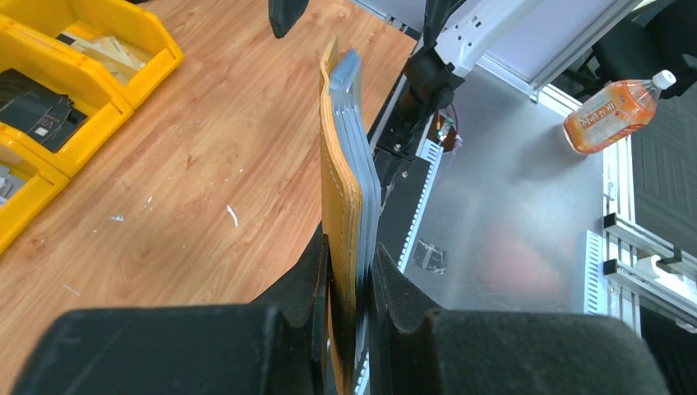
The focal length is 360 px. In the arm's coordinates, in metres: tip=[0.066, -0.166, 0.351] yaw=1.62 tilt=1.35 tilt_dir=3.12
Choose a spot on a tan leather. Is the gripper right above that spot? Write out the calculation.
Tan leather: at (339, 184)
Going straight down, the gripper lands at: (272, 332)
Offset right in the image ≈ -0.020 m, ignoring height (the point only appears right of the landing spot because of the viewpoint)
Offset up in the image ≈ -0.004 m
Image right, in the arm's axes = (cos(yaw), sin(yaw)) = (cos(1.62), sin(1.62)) = (-0.049, 0.999)
Image up, in the arm's axes = (-sin(yaw), cos(yaw)) = (-0.999, -0.049)
Move = offset right · image right + offset up · image up = -0.020 · (-0.049, 0.999) + (-0.004) · (-0.999, -0.049) = (0.005, -0.020) m
Target = tip + move = (0.066, -0.166) + (0.005, -0.020) = (0.071, -0.186) m
Length of the move = √(0.005² + (-0.020)²) = 0.021 m
Lined up (within 0.02 m)? 0.021 ≥ 0.02, so no
